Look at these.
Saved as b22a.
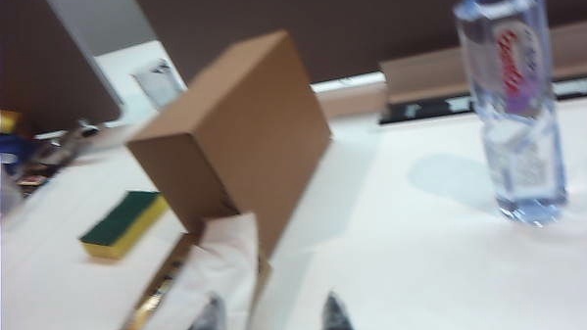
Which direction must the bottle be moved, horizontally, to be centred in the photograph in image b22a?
left
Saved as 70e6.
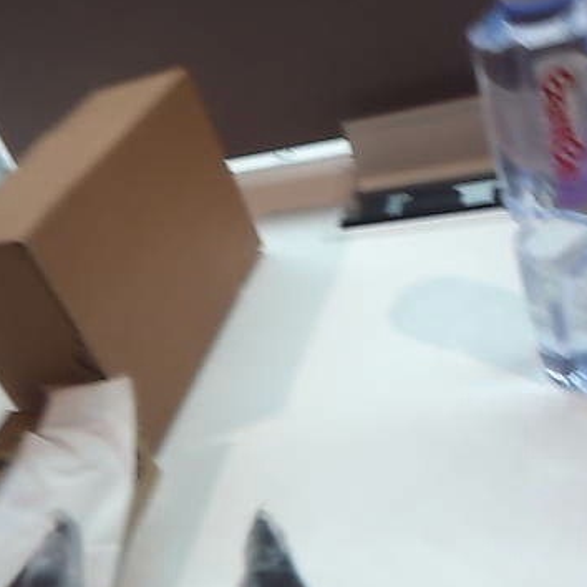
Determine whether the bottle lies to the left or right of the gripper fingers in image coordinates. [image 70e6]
right
